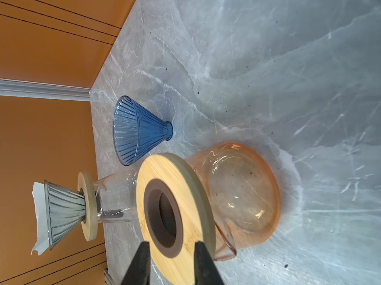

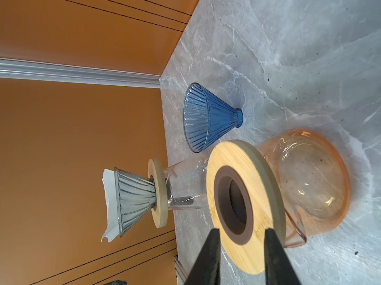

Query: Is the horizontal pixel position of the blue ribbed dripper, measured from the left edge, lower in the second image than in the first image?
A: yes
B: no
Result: B
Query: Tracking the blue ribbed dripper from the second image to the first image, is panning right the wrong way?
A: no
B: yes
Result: B
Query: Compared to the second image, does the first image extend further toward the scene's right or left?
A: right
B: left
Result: A
